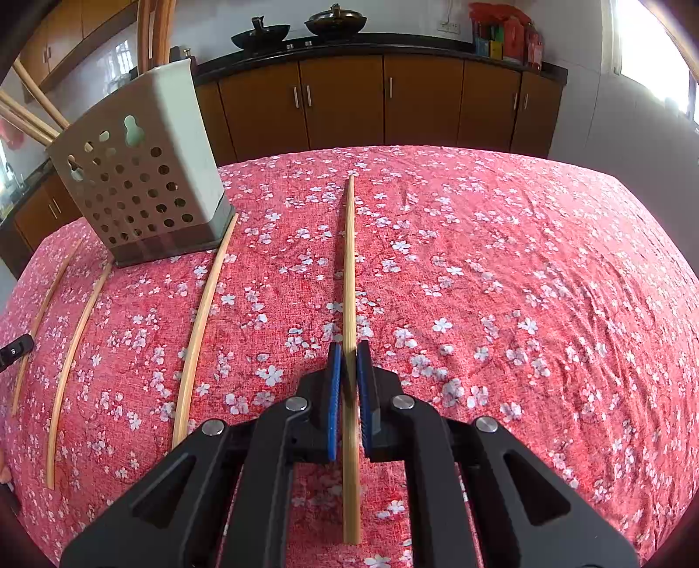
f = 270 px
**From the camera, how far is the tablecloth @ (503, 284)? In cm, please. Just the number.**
15.2

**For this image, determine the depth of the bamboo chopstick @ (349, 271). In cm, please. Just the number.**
15.9

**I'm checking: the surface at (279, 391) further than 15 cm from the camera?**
nope

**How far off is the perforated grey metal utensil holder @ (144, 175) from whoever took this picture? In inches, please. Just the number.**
5.2

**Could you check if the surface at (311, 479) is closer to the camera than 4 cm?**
nope

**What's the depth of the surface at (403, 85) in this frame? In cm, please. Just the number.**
98.8

